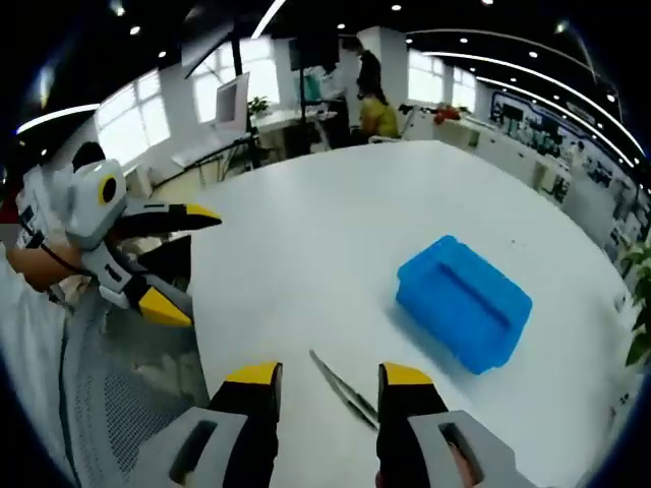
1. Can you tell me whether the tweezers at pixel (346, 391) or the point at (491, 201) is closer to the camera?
The tweezers at pixel (346, 391) is nearer.
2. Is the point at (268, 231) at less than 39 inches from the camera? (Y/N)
Y
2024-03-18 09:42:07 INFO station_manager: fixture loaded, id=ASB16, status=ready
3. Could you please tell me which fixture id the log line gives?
ASB16
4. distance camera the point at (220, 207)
Depth: 19.0 inches.
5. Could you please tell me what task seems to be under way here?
The gripper seems to be getting ready to pick up the slim metal tool lying on the white table.
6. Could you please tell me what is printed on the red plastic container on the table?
The plastic container on the table is actually blue rather than red, and no printing can be made out on it.
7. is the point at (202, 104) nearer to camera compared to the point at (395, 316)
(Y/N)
N
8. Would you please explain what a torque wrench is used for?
A torque wrench is used to tighten a fastener to a specific, controlled torque.
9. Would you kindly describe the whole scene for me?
A gripper with yellow-tipped black fingers is held over a white table, with a blue plastic container and a slim metal tool on it. A second, similar gripper is visible on the left. Behind the table is a bright room with windows, ceiling lights, a monitor and people in the background.
